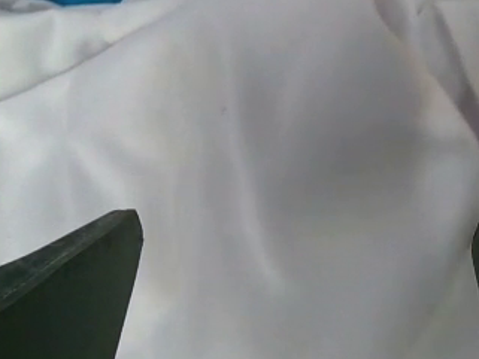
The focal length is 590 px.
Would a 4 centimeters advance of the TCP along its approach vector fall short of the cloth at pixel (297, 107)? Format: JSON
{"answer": false}

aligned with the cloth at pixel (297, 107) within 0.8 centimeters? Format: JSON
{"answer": false}

